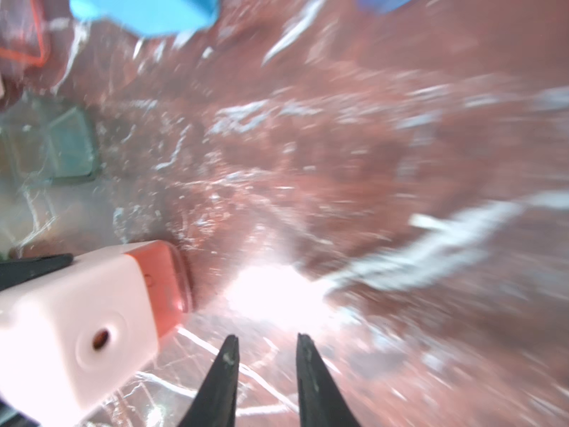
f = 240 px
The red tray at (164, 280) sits 0.137m from the camera.
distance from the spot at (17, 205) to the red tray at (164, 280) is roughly 0.207m
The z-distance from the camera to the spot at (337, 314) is 0.126m.
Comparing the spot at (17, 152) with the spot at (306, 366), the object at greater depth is the spot at (17, 152).
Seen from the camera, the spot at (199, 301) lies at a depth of 0.155m.
